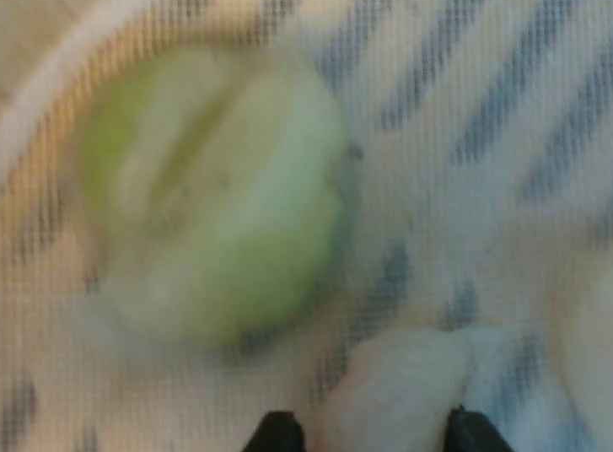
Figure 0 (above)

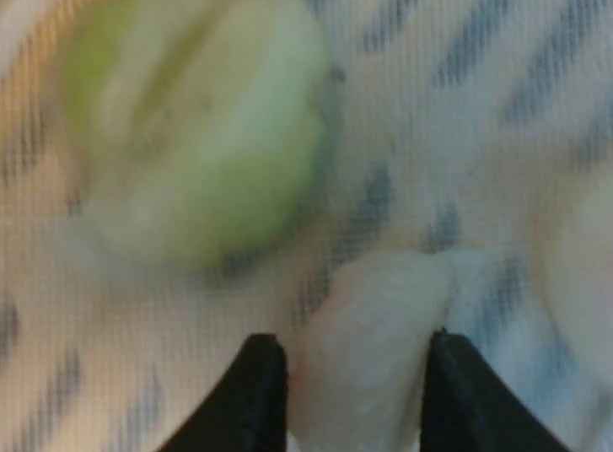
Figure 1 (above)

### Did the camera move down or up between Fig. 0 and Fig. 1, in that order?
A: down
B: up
A

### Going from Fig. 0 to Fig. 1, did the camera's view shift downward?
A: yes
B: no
A

